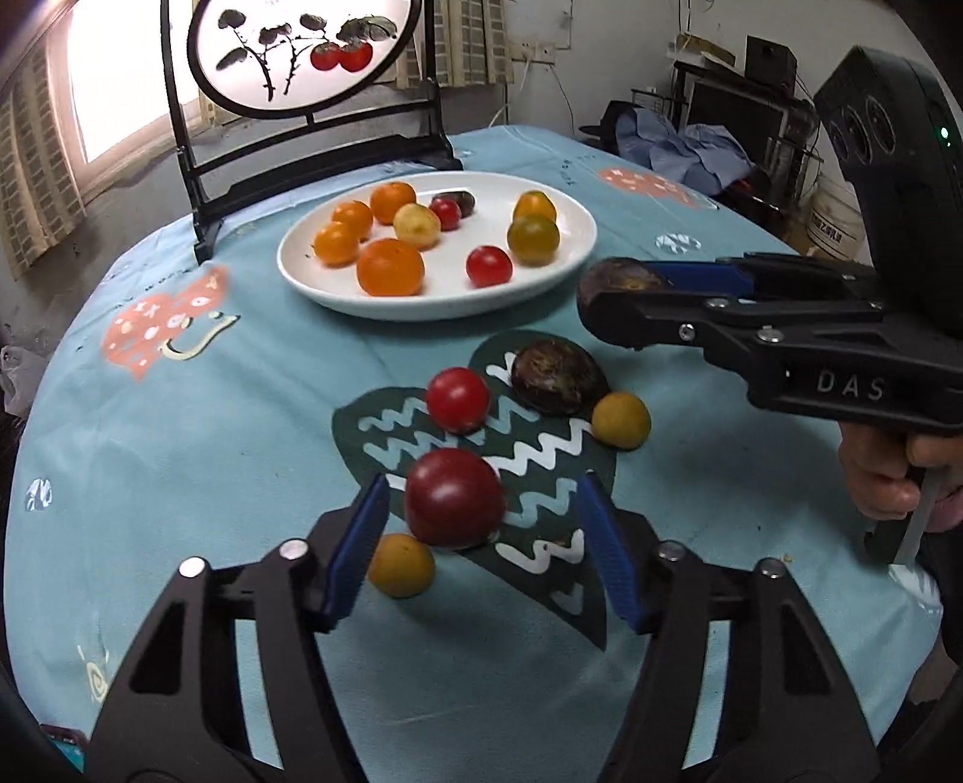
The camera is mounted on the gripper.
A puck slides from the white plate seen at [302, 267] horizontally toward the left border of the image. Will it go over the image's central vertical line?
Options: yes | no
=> no
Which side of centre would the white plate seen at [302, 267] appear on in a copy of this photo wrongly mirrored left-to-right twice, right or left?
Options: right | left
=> left
